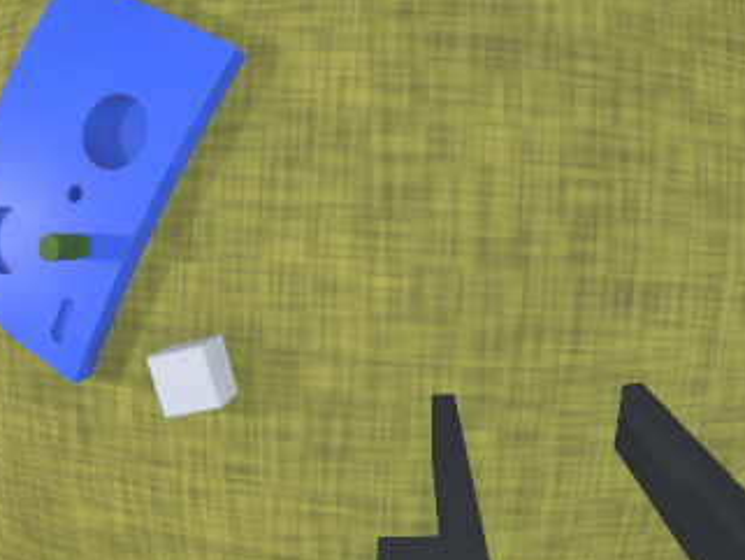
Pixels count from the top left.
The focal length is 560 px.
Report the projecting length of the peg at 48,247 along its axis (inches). 1.1
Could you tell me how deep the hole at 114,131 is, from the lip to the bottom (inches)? 0.5
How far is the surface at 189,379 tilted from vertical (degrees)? 90
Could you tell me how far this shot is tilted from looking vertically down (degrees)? 6
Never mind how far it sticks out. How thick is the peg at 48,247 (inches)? 0.5
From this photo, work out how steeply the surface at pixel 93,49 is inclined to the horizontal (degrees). 0
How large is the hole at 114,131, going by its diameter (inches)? 1.5
